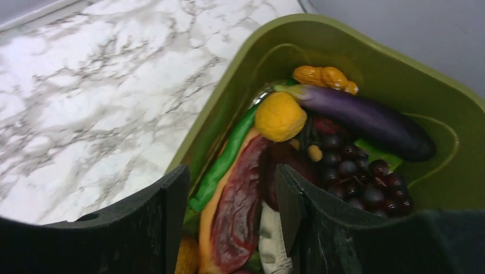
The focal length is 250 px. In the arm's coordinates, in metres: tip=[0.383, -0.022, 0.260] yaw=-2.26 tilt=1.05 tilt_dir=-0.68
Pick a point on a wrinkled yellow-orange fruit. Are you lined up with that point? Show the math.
Wrinkled yellow-orange fruit: at (280, 119)
Where the gripper would land if lowered straight down: (239, 175)
Error right in the image ~ 0.049 m
Error up in the image ~ 0.063 m
Image right, in the arm's axes = (cos(yaw), sin(yaw)) = (cos(-2.26), sin(-2.26)) = (-0.636, -0.772)
Image up, in the arm's axes = (-sin(yaw), cos(yaw)) = (0.772, -0.636)
Move = error right * image right + error up * image up = 0.049 * (-0.636, -0.772) + 0.063 * (0.772, -0.636) = (0.017, -0.078) m
Target = tip + move = (0.383, -0.022) + (0.017, -0.078) = (0.400, -0.100) m
Length of the move = sqrt(0.017**2 + (-0.078)**2) = 0.080 m
Lined up (within 0.02 m)? 0.080 >= 0.02, so no
